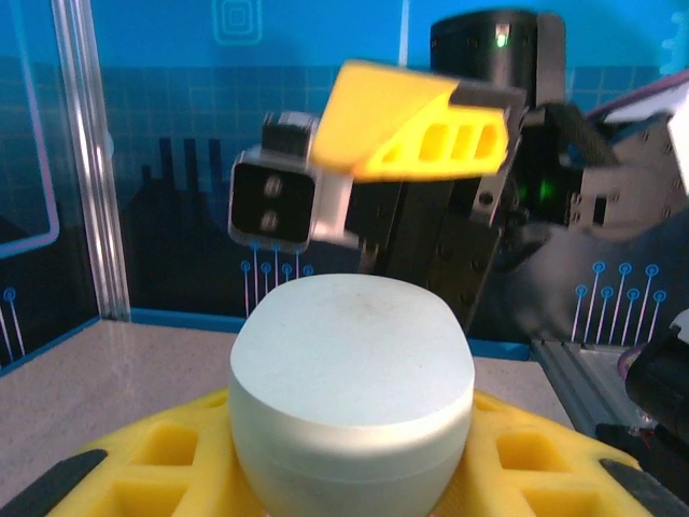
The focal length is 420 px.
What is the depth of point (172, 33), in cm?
63.2
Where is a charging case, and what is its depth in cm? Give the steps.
Location: (352, 365)
Edges: (229, 395), (472, 395)
Span in the image = 472 − 229 = 243 px
True span ≈ 3.4 cm
Depth = focal length × true span ÷ span in the image = 420 × 3.4 ÷ 243 = 5.9 cm
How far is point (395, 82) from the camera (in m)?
0.107
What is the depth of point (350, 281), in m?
0.091
